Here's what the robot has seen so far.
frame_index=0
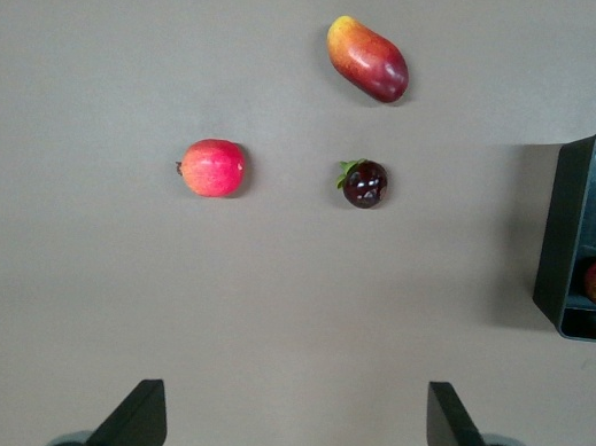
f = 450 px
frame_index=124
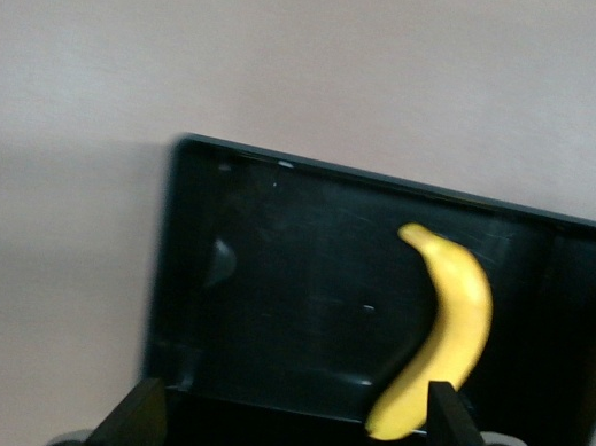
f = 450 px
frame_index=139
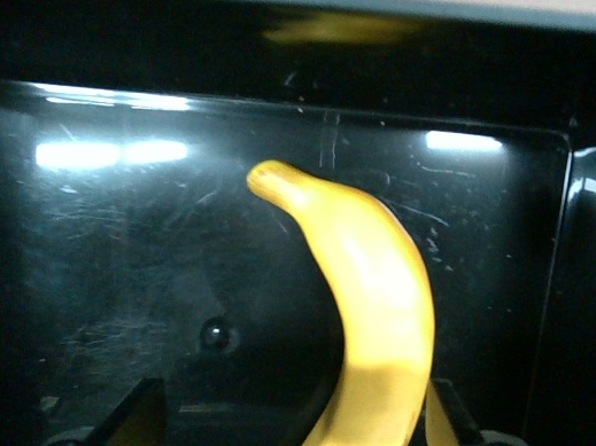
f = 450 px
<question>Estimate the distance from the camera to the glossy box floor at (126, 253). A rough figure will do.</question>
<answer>0.21 meters</answer>
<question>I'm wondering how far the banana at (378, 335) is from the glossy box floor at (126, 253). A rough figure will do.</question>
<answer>0.12 meters</answer>
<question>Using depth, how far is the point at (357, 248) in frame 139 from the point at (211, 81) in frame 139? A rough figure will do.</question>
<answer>0.09 meters</answer>
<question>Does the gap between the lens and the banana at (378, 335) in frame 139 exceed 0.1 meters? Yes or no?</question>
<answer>yes</answer>
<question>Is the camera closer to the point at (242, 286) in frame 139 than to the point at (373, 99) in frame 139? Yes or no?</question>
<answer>no</answer>
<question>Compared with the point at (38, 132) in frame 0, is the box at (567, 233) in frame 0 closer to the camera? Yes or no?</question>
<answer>yes</answer>
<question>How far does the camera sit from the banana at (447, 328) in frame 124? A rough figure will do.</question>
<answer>0.35 meters</answer>
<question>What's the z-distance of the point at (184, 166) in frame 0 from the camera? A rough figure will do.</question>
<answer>0.57 meters</answer>
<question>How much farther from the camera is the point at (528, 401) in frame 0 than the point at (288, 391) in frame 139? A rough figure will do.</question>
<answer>0.41 meters</answer>
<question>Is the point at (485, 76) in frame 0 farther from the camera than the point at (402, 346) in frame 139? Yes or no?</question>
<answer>yes</answer>
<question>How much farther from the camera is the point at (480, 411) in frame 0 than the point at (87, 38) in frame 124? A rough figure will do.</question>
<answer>0.27 meters</answer>
